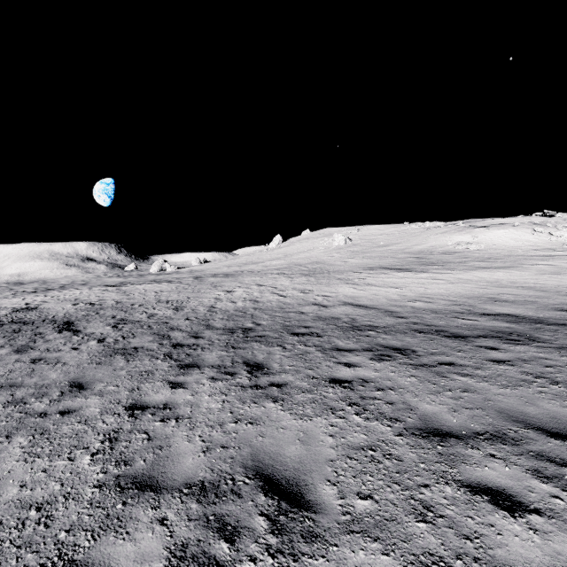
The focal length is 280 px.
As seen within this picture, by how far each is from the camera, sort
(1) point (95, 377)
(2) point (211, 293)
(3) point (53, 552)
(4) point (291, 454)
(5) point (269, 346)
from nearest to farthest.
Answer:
(3) point (53, 552) < (4) point (291, 454) < (1) point (95, 377) < (5) point (269, 346) < (2) point (211, 293)

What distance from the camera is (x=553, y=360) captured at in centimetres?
679

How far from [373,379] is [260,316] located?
314 inches

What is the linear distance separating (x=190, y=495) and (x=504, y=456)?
4023 millimetres

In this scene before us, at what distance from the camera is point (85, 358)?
28.5ft

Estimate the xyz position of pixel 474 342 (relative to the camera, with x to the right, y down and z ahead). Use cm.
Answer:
(564, 174, 838)

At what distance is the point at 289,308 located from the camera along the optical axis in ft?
49.6

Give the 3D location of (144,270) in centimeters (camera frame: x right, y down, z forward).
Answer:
(-3674, -340, 7512)

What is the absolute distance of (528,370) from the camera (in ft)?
20.6

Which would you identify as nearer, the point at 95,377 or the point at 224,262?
the point at 95,377

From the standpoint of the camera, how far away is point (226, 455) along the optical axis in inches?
157

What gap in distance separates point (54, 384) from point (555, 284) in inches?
938

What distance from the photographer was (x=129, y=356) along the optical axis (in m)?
8.63

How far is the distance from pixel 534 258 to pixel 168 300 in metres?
31.4

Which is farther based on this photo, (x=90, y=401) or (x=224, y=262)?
(x=224, y=262)

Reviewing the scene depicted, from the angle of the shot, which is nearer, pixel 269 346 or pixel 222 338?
pixel 269 346

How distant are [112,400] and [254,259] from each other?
2127 inches

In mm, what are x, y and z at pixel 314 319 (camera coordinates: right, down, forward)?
(1377, 1571, 12414)

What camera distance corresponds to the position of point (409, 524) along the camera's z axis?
2855mm

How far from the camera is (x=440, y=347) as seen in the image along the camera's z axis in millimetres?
8062

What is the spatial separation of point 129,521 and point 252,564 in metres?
1.45

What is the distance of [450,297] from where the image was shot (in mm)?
15383

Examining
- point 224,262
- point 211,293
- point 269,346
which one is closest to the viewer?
point 269,346
